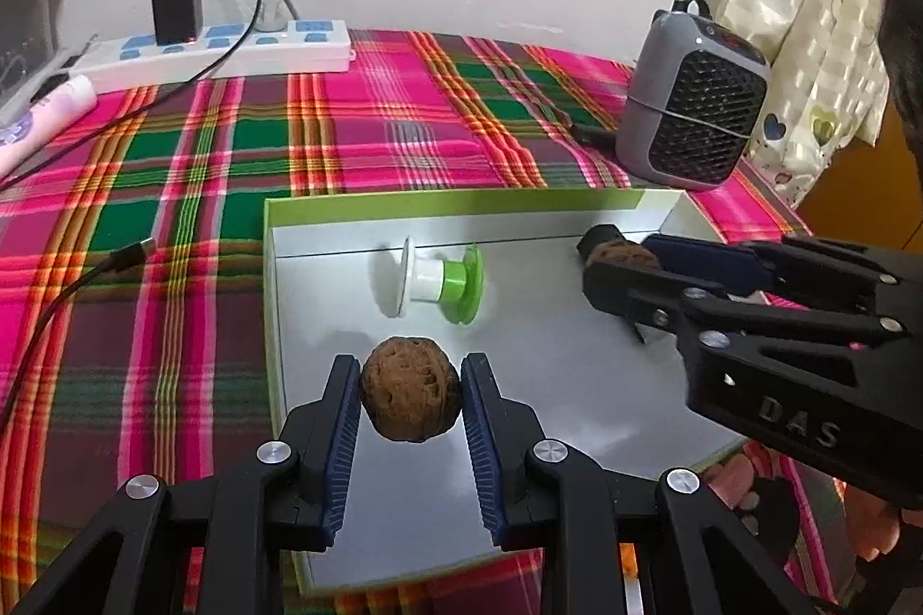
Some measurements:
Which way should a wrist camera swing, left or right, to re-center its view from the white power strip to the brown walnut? right
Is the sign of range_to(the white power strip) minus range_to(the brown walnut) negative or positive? positive
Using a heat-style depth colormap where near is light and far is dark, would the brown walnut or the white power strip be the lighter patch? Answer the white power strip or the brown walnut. the brown walnut
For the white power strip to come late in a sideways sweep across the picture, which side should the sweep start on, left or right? right
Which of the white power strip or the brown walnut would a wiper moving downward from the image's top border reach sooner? the white power strip
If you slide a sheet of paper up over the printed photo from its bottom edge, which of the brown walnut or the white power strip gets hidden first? the brown walnut
